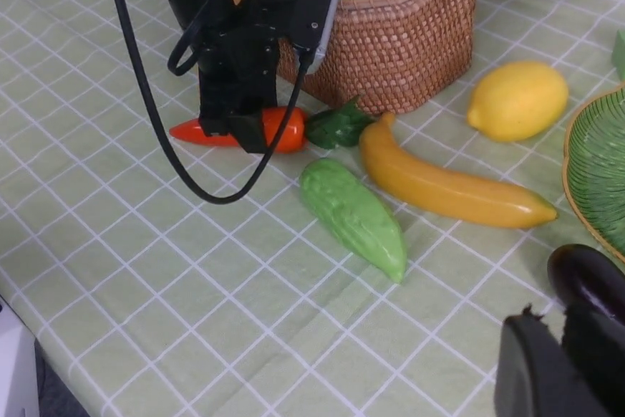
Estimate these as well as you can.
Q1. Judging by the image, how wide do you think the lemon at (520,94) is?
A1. Roughly 8.2 cm

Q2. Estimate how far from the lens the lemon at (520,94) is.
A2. Roughly 55.7 cm

